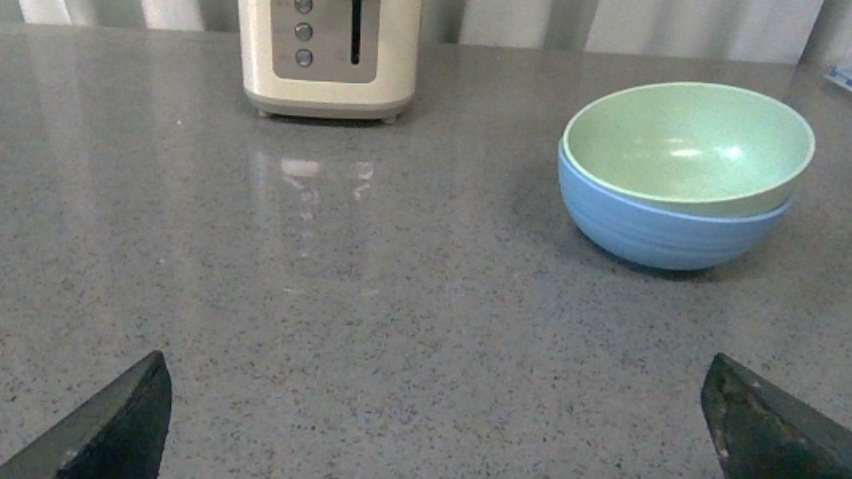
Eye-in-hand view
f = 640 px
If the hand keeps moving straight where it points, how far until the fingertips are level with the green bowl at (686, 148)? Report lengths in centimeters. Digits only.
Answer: 32.9
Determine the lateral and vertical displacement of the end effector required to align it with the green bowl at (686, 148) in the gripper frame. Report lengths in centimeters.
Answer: right: 20.7; down: 9.2
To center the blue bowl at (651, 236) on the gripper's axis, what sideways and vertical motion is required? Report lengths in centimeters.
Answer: right: 14.5; down: 10.2
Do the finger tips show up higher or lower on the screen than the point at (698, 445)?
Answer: higher
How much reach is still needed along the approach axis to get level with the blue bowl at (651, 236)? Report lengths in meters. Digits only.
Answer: 0.226
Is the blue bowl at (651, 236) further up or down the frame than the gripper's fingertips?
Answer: up
